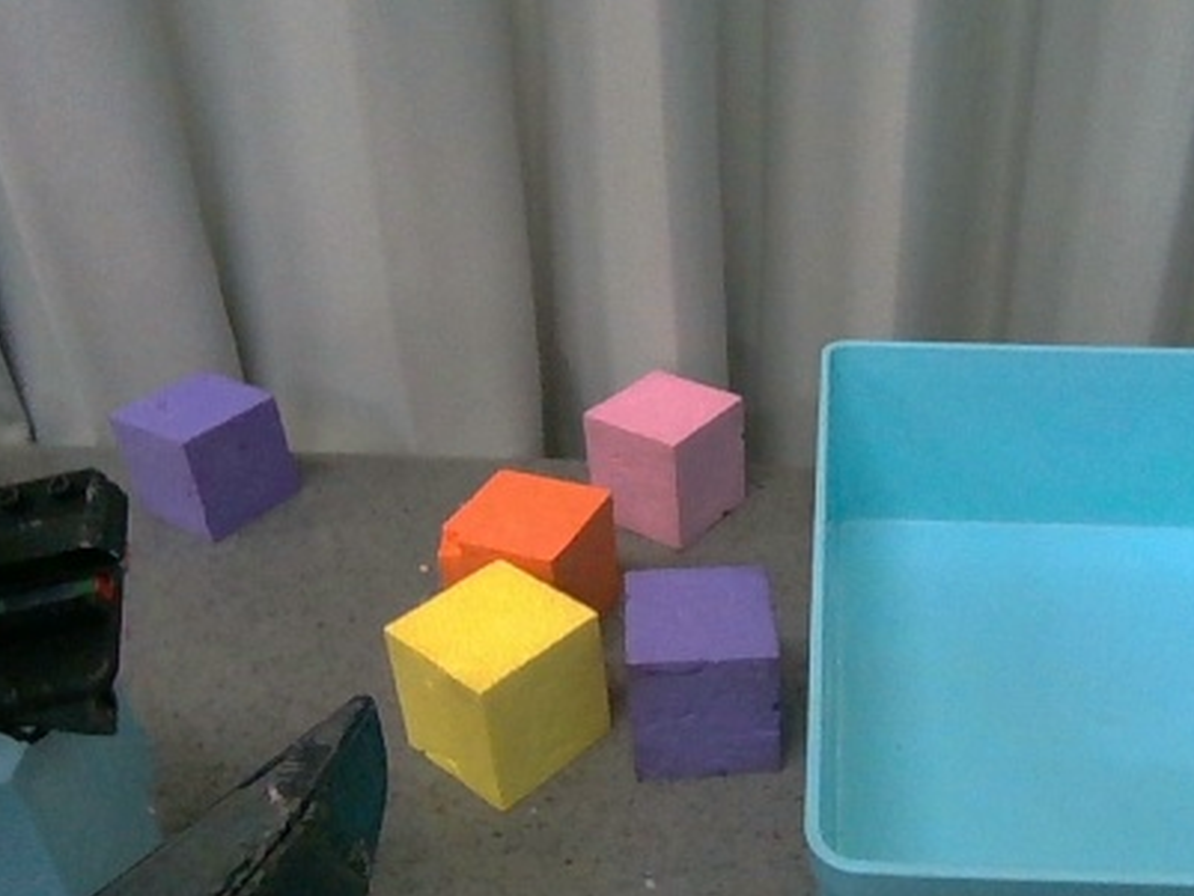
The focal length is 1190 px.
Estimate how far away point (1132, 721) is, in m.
0.50
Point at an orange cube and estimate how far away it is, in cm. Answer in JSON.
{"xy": [549, 525], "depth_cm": 52.3}
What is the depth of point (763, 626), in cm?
45.8
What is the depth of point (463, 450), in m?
0.71
